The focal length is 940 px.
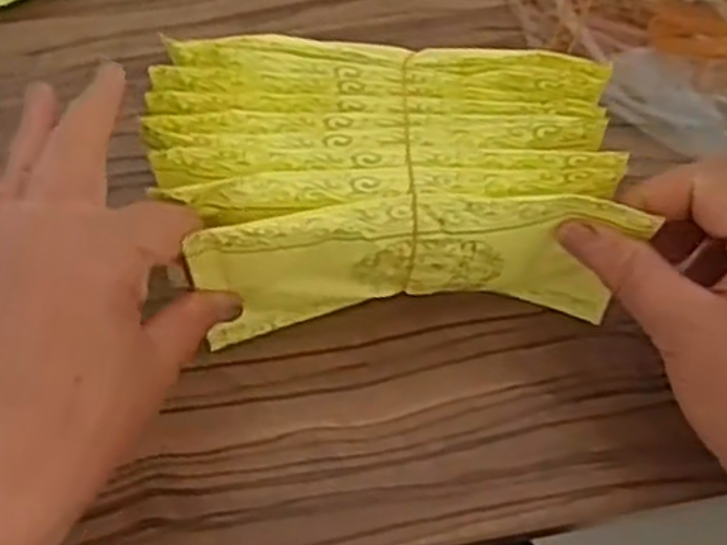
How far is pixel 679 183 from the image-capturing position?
0.339 m

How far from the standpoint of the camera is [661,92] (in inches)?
17.76

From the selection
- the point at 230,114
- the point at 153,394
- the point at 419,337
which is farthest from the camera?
the point at 419,337

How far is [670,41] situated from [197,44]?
0.231m

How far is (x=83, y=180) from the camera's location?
12.82 inches

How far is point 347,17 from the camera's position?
48.8cm

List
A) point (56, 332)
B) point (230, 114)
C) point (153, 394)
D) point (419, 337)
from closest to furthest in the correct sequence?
point (56, 332) → point (153, 394) → point (230, 114) → point (419, 337)

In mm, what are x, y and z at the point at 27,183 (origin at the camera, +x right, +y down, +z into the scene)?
(-115, -30, 323)

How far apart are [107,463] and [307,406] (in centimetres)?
11.0

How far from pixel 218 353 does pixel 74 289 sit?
11.6cm

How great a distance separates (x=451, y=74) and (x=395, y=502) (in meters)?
0.171

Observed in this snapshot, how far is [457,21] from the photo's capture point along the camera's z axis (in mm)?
486

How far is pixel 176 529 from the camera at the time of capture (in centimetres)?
37.3

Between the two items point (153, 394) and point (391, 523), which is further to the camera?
point (391, 523)

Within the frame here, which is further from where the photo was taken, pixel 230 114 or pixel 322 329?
pixel 322 329

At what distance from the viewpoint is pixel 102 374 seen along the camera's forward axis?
0.966 feet

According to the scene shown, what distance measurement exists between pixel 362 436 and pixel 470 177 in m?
0.119

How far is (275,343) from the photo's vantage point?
408mm

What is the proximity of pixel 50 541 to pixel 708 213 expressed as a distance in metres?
0.243

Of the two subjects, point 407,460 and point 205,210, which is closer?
point 205,210

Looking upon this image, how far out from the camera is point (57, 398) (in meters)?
0.286

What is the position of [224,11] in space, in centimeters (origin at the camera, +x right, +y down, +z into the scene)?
(-7.2, -13.6, 48.8)

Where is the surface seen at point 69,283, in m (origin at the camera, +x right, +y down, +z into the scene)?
(-0.092, 0.003, 0.295)
